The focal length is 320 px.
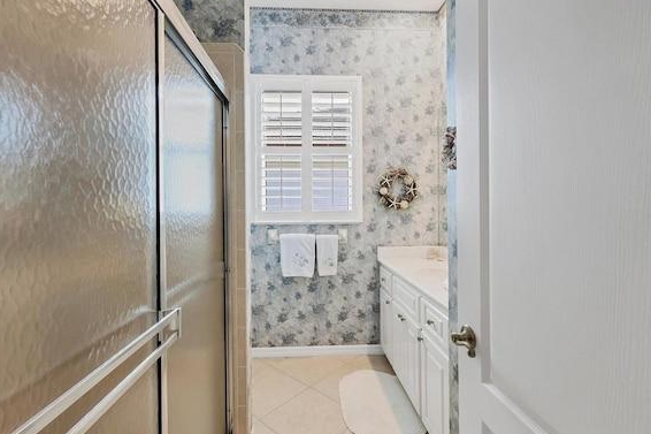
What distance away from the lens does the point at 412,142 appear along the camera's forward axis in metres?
2.78

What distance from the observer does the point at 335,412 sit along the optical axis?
6.34 ft

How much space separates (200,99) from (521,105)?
1052 mm

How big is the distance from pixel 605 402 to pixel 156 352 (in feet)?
2.84

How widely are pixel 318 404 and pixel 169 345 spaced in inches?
59.0

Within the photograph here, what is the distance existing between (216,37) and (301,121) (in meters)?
1.22

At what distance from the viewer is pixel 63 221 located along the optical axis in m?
0.50

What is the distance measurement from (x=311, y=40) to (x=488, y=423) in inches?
112

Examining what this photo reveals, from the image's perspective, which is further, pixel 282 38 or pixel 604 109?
pixel 282 38

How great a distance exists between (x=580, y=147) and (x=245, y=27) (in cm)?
161

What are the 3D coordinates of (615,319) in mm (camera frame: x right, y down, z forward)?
(399, 141, 445)

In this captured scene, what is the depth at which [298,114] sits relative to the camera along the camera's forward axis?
2.74 metres

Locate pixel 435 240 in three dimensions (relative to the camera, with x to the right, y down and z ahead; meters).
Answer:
(0.96, 0.20, 2.80)

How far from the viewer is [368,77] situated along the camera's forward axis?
275cm

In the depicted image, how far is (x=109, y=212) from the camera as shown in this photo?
24.4 inches

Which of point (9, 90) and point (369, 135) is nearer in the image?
point (9, 90)

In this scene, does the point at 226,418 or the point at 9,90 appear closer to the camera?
the point at 9,90

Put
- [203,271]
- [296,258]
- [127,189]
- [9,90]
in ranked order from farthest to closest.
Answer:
[296,258]
[203,271]
[127,189]
[9,90]

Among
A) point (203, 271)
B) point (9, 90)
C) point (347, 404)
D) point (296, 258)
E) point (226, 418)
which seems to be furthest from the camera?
point (296, 258)

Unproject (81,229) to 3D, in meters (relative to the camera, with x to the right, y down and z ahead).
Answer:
(-0.42, 0.02, 0.54)

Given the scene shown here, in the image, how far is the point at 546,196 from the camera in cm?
56

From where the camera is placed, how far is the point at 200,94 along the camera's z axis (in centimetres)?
119

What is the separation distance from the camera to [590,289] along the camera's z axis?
481 mm
